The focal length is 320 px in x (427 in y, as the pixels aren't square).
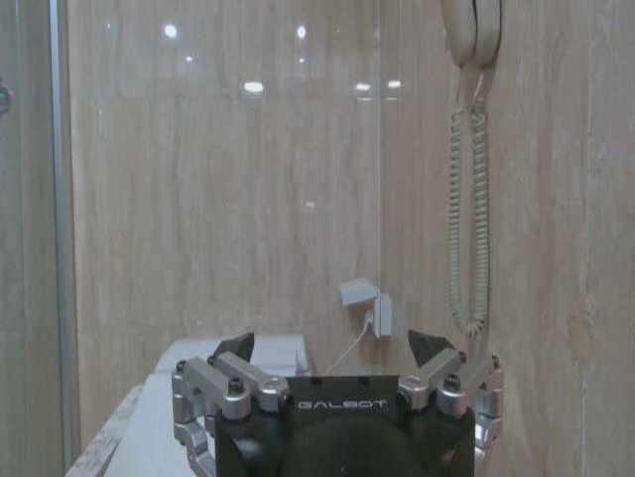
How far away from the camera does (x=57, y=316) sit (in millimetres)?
1031

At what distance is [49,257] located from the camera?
1.01 m

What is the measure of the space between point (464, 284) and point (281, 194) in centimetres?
70.2

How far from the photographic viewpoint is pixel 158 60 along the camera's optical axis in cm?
107.2

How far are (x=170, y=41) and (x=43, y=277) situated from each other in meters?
0.70

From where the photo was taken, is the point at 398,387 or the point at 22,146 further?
the point at 22,146

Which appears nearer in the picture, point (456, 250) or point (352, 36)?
point (456, 250)

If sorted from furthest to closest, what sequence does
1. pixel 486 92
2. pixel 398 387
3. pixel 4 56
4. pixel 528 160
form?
pixel 4 56 → pixel 486 92 → pixel 528 160 → pixel 398 387

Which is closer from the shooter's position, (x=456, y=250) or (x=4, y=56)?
(x=456, y=250)

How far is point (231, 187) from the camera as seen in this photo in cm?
107.8

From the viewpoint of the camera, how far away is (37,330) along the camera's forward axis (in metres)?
0.97

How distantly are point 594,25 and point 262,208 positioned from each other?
0.90m

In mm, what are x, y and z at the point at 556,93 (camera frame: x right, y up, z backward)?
(266, 124, -356)

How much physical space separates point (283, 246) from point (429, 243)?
53.2cm

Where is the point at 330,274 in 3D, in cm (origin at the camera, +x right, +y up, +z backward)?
(3.7, -8.4, -109.7)

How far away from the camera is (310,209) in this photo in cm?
109.0

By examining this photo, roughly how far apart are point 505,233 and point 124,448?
0.75m

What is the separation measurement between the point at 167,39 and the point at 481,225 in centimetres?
108.4

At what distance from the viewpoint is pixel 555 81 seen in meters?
0.36

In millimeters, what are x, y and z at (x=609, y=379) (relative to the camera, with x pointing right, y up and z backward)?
(272, -97, -296)

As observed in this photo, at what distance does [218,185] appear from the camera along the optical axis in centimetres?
107.7

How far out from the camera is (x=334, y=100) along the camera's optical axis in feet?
3.59

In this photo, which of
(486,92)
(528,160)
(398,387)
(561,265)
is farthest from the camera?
(486,92)
